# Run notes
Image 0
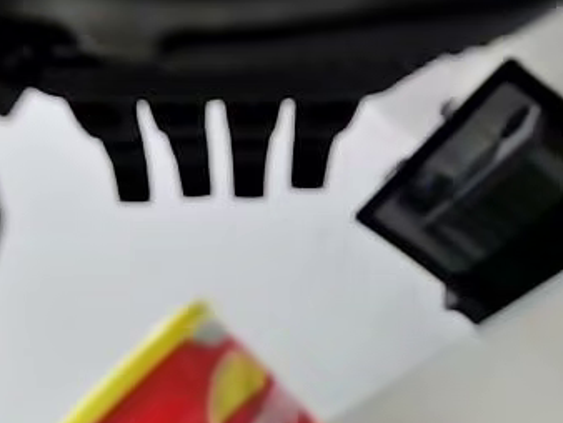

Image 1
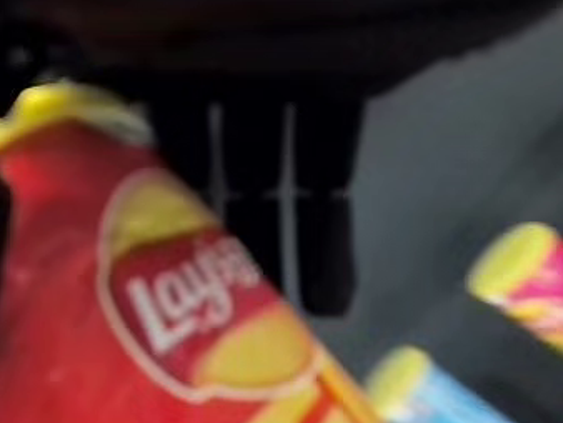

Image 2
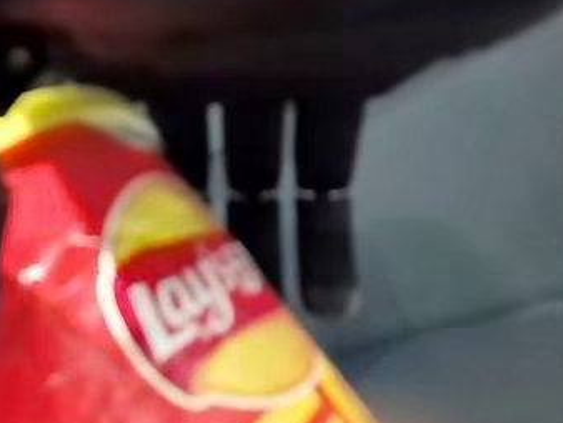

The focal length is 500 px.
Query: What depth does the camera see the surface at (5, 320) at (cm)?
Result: 8.1 centimeters
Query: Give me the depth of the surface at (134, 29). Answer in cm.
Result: 6.6 centimeters
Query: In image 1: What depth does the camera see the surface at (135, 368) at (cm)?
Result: 8.0 centimeters
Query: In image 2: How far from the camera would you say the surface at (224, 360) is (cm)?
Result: 8.4 centimeters
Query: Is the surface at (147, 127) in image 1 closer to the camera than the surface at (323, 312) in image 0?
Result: Yes
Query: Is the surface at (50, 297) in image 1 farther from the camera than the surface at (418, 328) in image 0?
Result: No
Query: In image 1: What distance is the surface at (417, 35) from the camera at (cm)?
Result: 7.8 centimeters
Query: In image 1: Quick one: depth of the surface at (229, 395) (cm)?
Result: 8.3 centimeters
